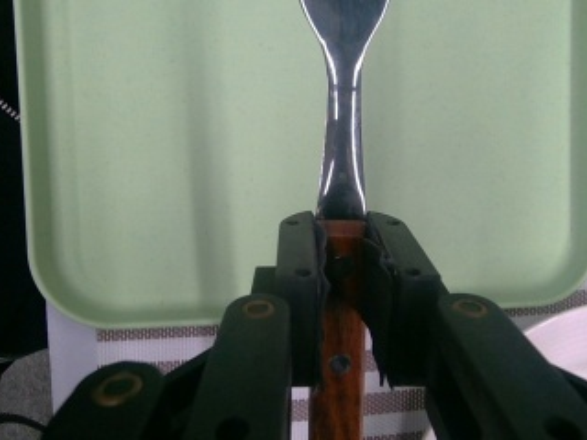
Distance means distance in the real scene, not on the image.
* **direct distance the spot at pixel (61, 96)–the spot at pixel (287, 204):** 11.3 cm.
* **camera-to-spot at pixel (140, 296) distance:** 18.9 cm.
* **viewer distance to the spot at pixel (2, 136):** 21.4 cm.
